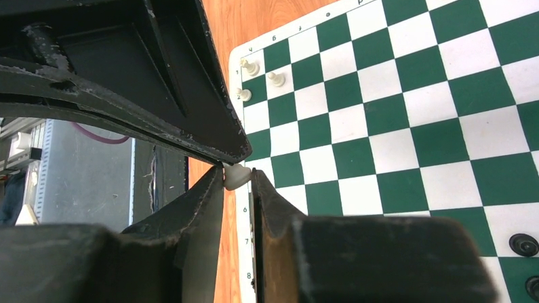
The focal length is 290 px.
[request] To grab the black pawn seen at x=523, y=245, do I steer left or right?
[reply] Right.
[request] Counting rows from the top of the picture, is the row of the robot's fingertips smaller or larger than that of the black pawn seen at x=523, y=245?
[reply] Smaller.
